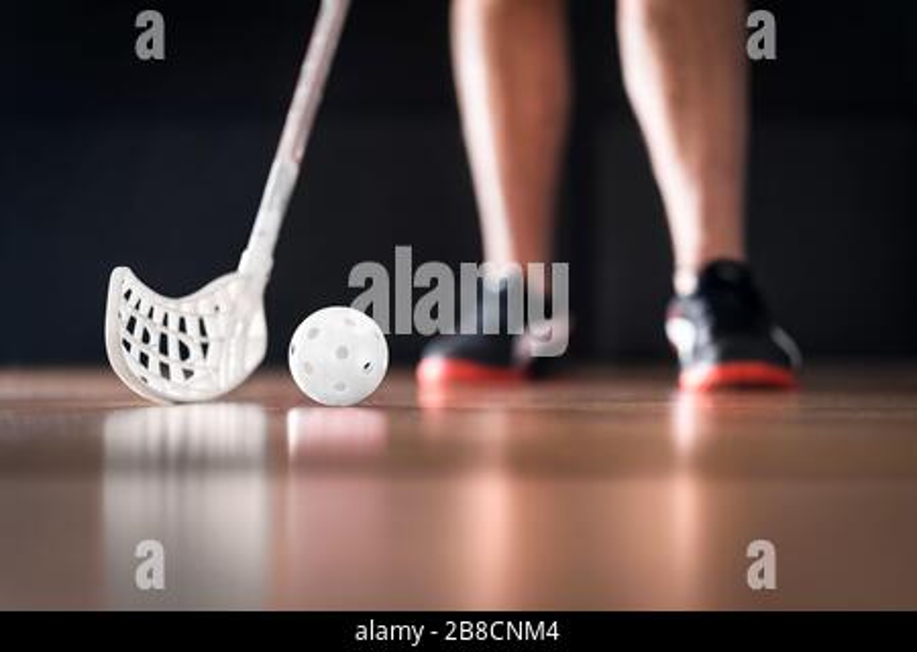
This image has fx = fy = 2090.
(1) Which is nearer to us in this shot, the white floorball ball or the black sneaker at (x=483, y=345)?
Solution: The white floorball ball.
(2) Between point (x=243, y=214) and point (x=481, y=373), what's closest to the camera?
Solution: Point (x=481, y=373).
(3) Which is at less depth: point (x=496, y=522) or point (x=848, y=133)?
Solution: Point (x=496, y=522).
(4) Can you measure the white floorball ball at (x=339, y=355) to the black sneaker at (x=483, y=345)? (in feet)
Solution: About 1.3 feet.
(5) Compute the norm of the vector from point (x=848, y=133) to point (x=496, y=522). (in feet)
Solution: About 5.6 feet.
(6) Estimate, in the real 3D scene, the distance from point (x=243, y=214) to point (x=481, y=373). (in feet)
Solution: About 2.6 feet.
